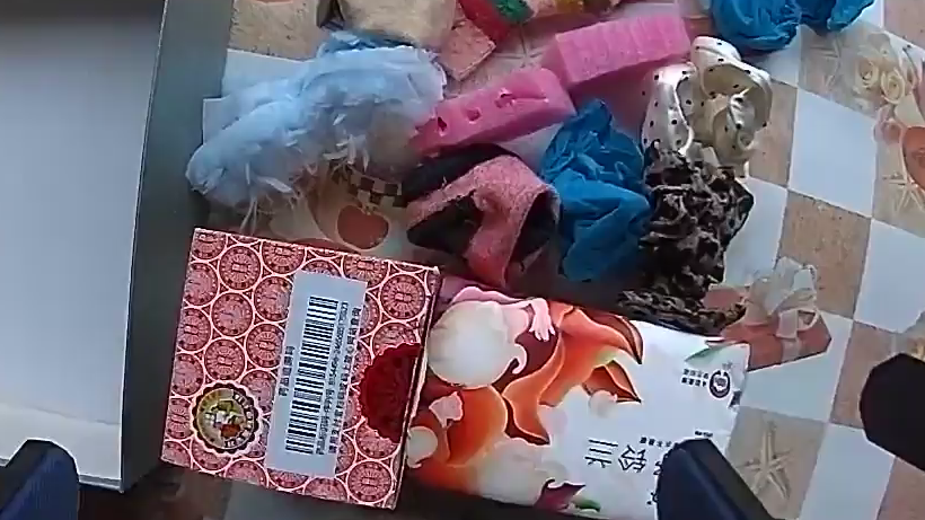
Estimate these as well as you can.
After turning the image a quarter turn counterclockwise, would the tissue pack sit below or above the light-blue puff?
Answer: above
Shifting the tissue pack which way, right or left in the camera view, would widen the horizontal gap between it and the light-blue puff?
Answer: right
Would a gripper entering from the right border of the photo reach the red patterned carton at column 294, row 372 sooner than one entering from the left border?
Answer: no
